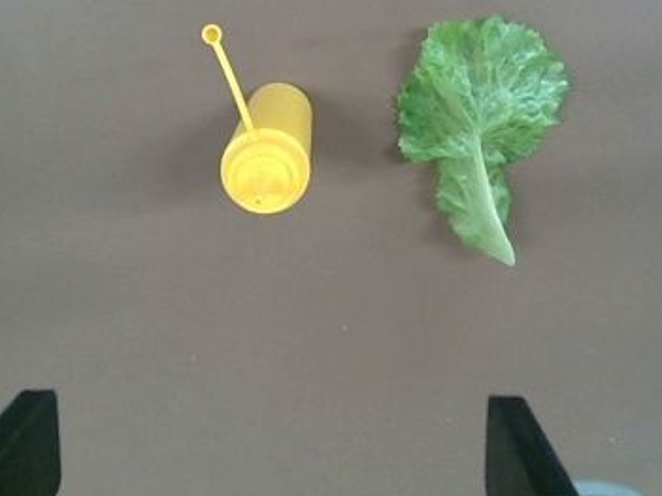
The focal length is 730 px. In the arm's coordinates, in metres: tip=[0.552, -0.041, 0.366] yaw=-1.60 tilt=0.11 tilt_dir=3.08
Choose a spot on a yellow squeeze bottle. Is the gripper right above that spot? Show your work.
Yellow squeeze bottle: pixel (266, 161)
Where the gripper would land: (302, 164)
Gap right in the image: about -0.018 m
Gap up in the image: about 0.003 m
Image right, in the arm's axes = (cos(yaw), sin(yaw)) = (cos(-1.60), sin(-1.60)) = (-0.029, -1.000)
Image up, in the arm's axes = (-sin(yaw), cos(yaw)) = (1.000, -0.029)
Move = gap right * image right + gap up * image up = -0.018 * (-0.029, -1.000) + 0.003 * (1.000, -0.029) = (0.004, 0.018) m
Goal = tip + move = (0.552, -0.041) + (0.004, 0.018) = (0.556, -0.023) m
Distance to move = sqrt(0.004^2 + 0.018^2) = 0.018 m
Lined up (within 0.02 m)? 0.018 < 0.02, so yes
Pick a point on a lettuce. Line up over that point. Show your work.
Lettuce: pixel (483, 91)
Where the gripper would land: (302, 164)
Gap right in the image: about 0.122 m
Gap up in the image: about 0.017 m
Image right, in the arm's axes = (cos(yaw), sin(yaw)) = (cos(-1.60), sin(-1.60)) = (-0.029, -1.000)
Image up, in the arm's axes = (-sin(yaw), cos(yaw)) = (1.000, -0.029)
Move = gap right * image right + gap up * image up = 0.122 * (-0.029, -1.000) + 0.017 * (1.000, -0.029) = (0.013, -0.122) m
Goal = tip + move = (0.552, -0.041) + (0.013, -0.122) = (0.565, -0.163) m
Distance to move = sqrt(0.013^2 + (-0.122)^2) = 0.123 m
Lined up already (within 0.02 m)? 0.123 >= 0.02, so no
